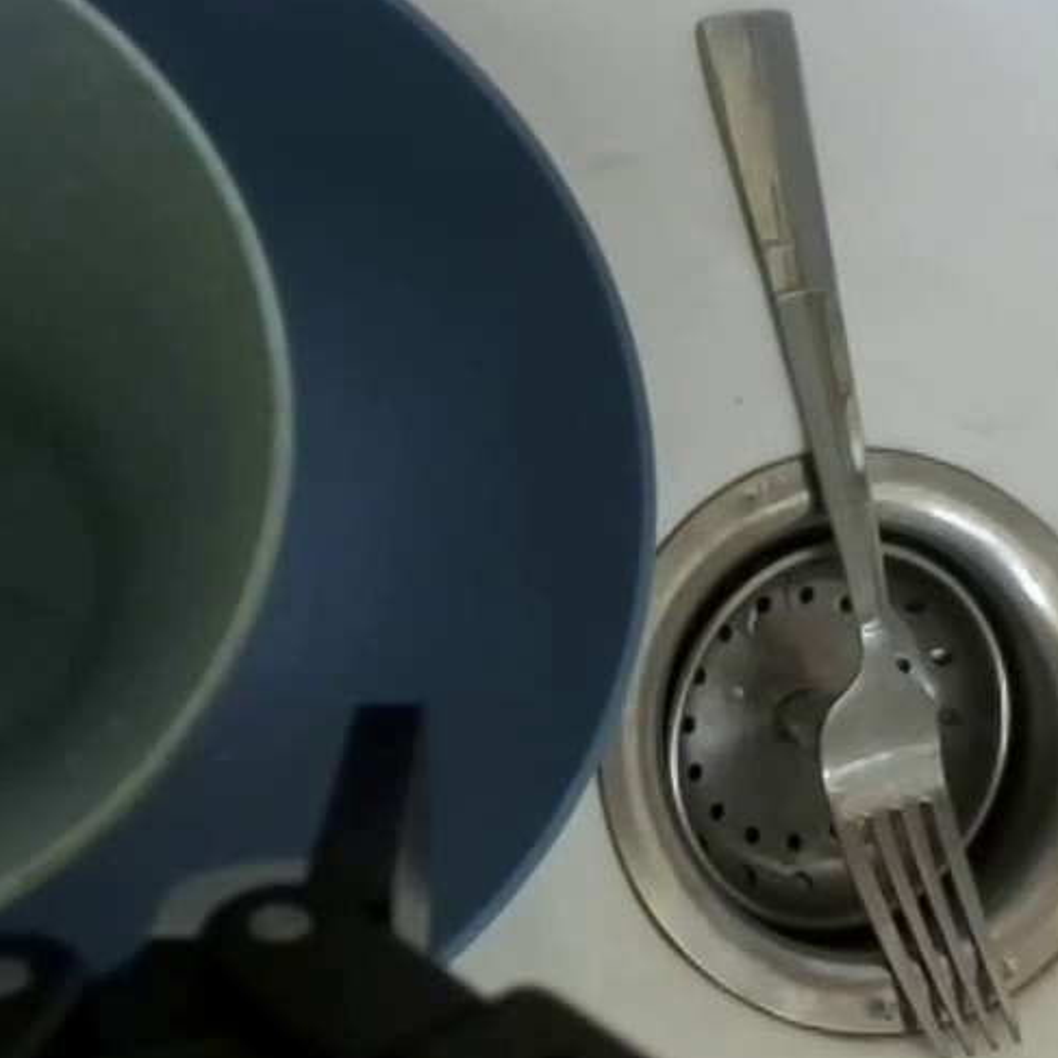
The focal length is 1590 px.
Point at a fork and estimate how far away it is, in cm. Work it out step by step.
Position in the image: (885, 783)
Edge pixels: (717, 15), (956, 1046)
Apparent size = √((956 − 717)² + (1046 − 15)²) = 1058 px
Physical size ≈ 20.7 cm
Distance from the camera = focal length × physical size / apparent size = 1590 × 20.7 / 1058 = 31.1 cm
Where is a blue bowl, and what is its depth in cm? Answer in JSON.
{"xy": [459, 583], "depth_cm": 25.8}
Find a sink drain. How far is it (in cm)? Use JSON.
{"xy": [711, 772], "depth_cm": 31.1}
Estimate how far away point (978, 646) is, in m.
0.324
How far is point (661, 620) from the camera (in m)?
0.307
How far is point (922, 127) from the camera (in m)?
0.322
